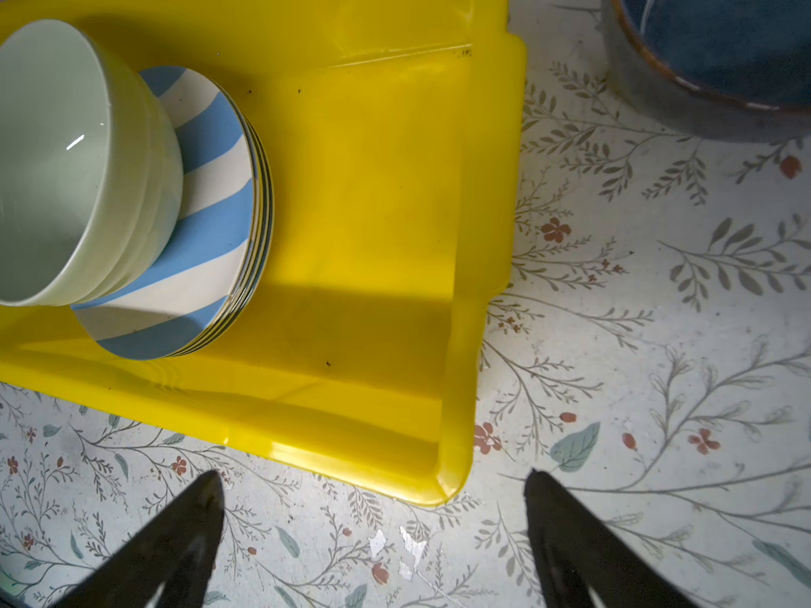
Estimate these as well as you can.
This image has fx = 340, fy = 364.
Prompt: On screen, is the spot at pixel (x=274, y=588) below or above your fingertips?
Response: below

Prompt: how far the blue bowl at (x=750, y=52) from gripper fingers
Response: approx 26.4 centimeters

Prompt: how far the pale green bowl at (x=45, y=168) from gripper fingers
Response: approx 33.0 centimeters

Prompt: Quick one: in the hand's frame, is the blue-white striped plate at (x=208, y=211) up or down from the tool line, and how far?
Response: 3.0 centimeters up

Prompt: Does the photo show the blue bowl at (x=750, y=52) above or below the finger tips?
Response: above

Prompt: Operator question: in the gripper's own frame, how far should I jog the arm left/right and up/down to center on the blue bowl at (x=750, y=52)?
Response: 19.2 centimeters right and 11.3 centimeters up

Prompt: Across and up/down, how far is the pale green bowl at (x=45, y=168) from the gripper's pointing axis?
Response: 24.7 centimeters left and 5.2 centimeters up

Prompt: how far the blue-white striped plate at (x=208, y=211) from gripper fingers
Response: approx 21.2 centimeters

